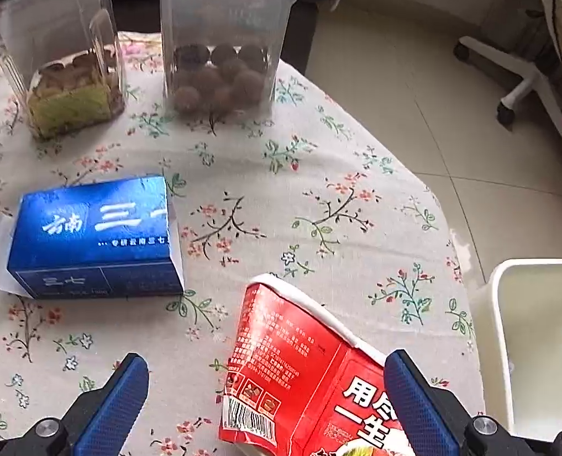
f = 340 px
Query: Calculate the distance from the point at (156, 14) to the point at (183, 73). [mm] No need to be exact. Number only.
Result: 328
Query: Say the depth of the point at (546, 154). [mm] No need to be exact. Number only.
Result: 832
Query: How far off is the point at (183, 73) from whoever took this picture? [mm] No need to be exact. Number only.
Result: 235
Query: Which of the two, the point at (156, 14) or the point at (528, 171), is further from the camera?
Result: point at (528, 171)
